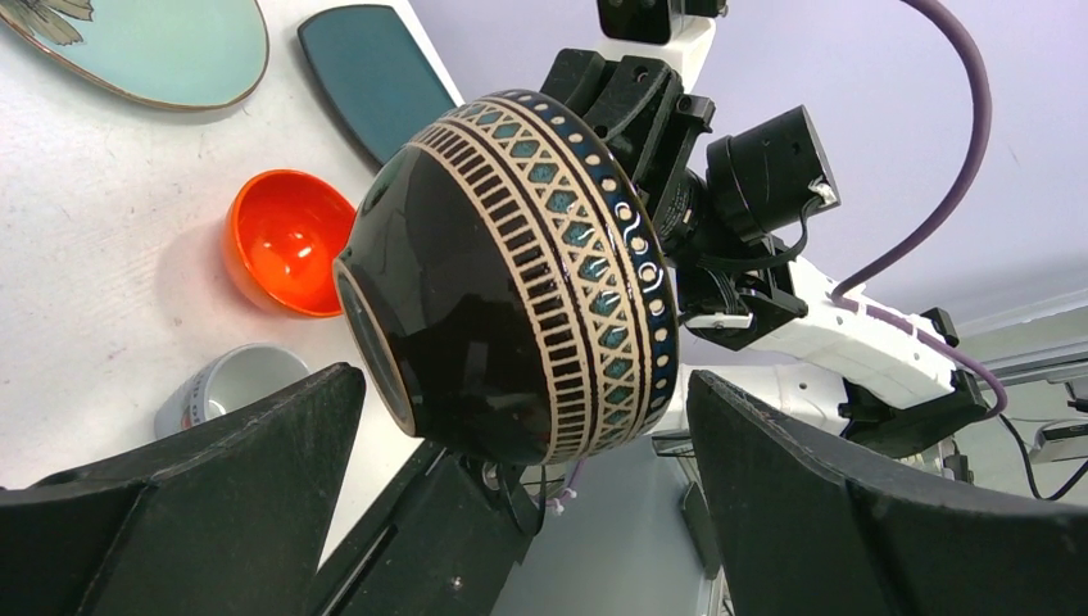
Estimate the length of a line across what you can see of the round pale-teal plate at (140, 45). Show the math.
Actual size: about 15.6 cm
Edge pixels: (46, 55), (267, 55)
Size in the image = 267 - 46 = 221 px
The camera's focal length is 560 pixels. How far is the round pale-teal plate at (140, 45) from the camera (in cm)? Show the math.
Distance = focal length * actual size / size in the image = 560 * 15.6 / 221 = 39.5 cm
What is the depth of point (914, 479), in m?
0.07
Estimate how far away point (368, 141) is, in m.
0.53
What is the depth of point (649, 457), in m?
0.87
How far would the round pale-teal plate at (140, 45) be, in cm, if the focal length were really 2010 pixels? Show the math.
Distance = focal length * actual size / size in the image = 2010 * 15.6 / 221 = 141.9 cm
